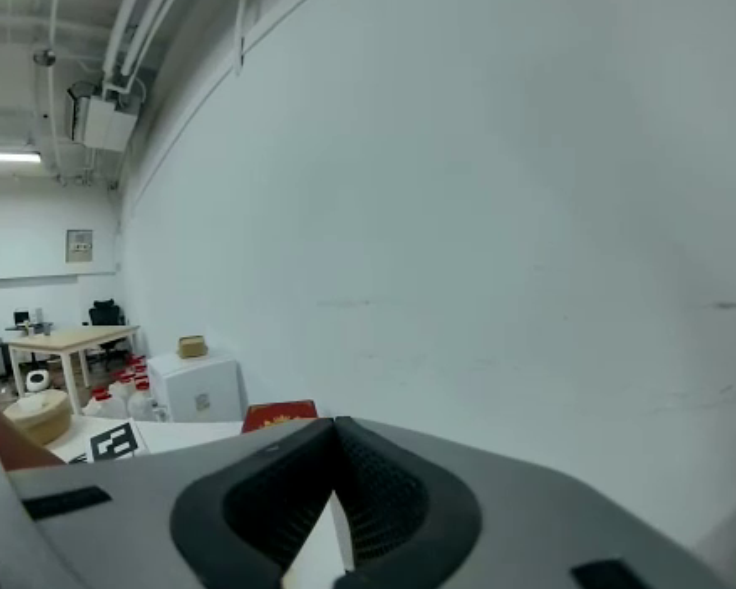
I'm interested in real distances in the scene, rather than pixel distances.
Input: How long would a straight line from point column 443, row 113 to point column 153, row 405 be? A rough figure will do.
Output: Around 136 cm, point to point.
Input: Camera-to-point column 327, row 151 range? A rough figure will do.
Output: Approximately 59 cm.
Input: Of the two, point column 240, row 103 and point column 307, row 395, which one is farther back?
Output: point column 240, row 103
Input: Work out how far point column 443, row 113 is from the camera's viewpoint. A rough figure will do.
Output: Roughly 43 cm.
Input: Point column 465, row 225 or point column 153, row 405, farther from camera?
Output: I think point column 153, row 405.
